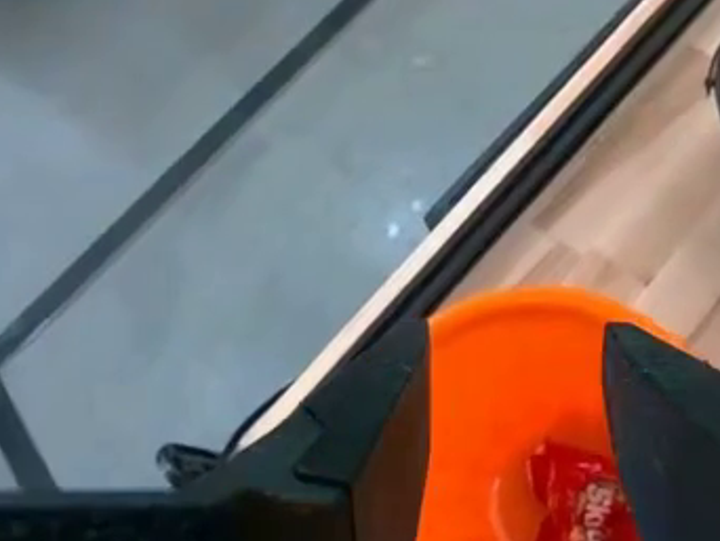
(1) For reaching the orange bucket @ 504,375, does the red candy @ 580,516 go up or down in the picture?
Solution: up
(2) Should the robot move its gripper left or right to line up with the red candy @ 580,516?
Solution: right
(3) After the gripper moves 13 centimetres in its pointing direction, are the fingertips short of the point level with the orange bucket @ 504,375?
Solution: yes
